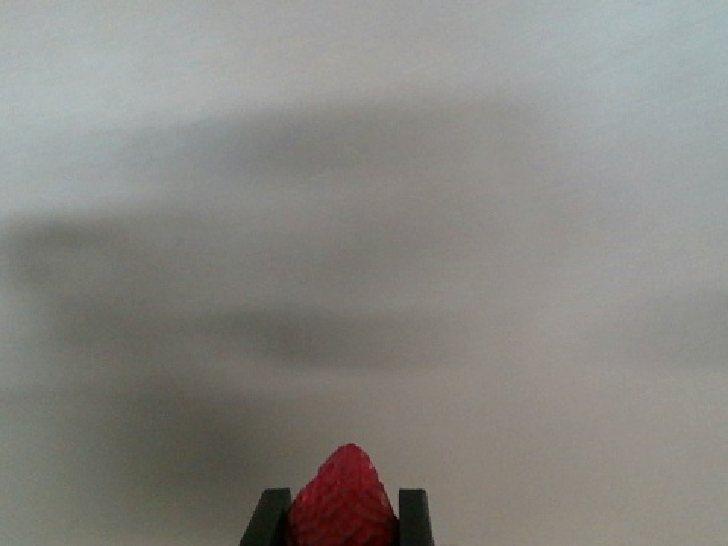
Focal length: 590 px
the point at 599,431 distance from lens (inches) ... 11.7
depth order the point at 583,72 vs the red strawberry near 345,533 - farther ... point at 583,72
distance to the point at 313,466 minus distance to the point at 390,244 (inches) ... 2.0
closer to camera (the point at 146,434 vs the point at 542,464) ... point at 542,464
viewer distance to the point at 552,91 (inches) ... 10.1
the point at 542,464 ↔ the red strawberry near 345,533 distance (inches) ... 8.3
